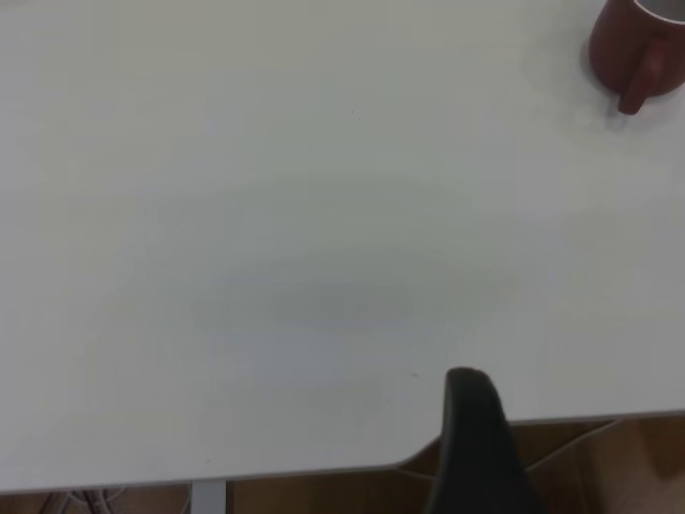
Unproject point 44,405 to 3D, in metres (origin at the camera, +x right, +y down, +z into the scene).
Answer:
(-0.211, 0.097, 0.458)

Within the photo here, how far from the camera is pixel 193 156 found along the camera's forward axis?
0.546 meters

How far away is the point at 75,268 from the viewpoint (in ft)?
1.647

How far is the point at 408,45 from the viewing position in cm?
59.9

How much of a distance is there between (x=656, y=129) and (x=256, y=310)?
1.204ft

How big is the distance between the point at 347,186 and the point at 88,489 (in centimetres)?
28.9

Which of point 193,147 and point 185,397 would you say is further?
point 193,147

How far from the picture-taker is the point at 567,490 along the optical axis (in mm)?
1209

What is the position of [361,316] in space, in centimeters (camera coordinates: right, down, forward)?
(0.8, 3.8, 48.5)

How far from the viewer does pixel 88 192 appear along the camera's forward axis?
1.743 feet

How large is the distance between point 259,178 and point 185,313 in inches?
5.03

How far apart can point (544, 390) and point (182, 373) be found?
255 mm

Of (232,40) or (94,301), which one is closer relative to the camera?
(94,301)

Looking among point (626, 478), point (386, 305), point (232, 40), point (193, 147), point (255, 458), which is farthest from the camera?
point (626, 478)

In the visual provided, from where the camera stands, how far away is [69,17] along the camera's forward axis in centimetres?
61.4

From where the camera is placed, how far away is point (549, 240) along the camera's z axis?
51.1 centimetres

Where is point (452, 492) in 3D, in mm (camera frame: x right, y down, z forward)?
(13, 30, 86)

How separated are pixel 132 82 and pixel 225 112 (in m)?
0.090

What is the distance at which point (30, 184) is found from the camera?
0.534 metres

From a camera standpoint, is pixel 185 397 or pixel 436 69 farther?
pixel 436 69

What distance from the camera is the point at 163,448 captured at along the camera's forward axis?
0.445 metres

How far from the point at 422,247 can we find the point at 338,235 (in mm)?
66

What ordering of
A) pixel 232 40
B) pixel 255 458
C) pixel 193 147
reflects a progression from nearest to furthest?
pixel 255 458, pixel 193 147, pixel 232 40
